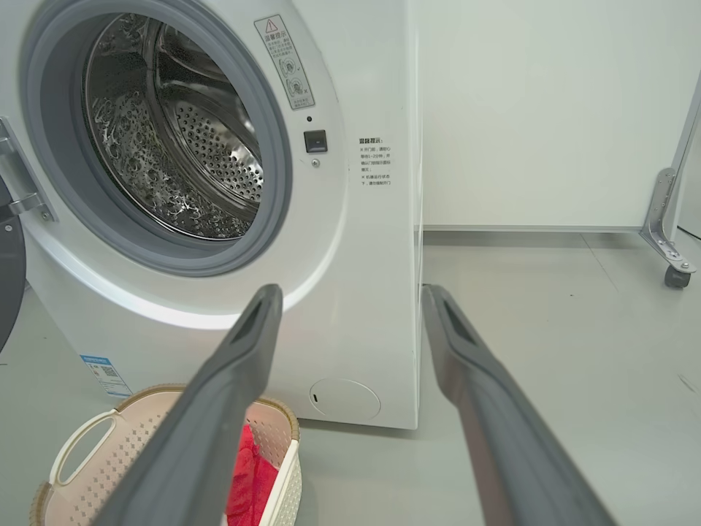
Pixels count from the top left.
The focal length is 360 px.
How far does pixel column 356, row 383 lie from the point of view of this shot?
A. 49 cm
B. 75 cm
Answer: A
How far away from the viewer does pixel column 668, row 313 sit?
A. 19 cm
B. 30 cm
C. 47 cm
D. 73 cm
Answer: D
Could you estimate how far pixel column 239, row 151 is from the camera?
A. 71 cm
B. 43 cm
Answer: A
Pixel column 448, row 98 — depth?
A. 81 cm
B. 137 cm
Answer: A
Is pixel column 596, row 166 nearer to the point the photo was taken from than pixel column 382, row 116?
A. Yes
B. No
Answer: B
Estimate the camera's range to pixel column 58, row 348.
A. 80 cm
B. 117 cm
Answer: A
